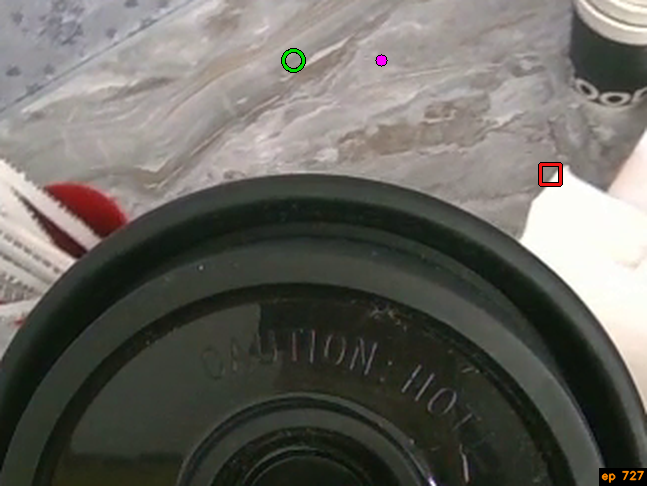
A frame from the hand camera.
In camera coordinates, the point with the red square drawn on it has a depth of 57.7 cm.
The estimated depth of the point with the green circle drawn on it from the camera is 64.7 cm.
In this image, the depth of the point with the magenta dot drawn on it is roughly 63.6 cm.
